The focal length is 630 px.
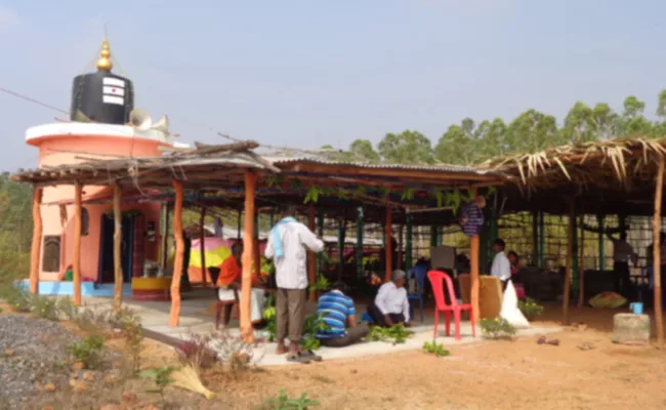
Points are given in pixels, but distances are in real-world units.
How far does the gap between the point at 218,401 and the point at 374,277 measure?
10.4 m

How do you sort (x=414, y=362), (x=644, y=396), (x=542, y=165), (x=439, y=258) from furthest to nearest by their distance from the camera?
(x=439, y=258), (x=542, y=165), (x=414, y=362), (x=644, y=396)

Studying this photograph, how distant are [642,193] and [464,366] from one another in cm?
769

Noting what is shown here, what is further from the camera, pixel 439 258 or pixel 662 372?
pixel 439 258

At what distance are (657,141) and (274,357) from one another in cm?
563

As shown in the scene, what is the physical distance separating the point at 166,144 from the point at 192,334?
1000 centimetres

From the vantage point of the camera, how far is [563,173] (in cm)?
1000

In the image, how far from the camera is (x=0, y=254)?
15.9 meters

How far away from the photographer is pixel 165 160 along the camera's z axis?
27.8 ft

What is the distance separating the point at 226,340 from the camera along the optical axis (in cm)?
635

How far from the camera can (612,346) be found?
27.3 feet

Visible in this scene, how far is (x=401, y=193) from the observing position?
1084 centimetres

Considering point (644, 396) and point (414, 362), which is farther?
point (414, 362)

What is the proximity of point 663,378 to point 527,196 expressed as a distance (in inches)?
262

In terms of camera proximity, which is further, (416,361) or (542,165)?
(542,165)

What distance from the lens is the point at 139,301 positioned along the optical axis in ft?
41.8

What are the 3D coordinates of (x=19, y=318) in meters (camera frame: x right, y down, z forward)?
(-4.81, 1.74, 9.69)

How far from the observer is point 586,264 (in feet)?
62.3

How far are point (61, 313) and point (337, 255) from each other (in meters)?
10.1

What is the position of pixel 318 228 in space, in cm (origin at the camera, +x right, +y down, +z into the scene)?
(-39, 61, 1655)

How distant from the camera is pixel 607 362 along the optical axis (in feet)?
24.0

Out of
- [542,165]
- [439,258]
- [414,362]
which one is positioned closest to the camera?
[414,362]

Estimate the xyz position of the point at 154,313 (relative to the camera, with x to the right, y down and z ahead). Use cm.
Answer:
(-306, 185, 1077)
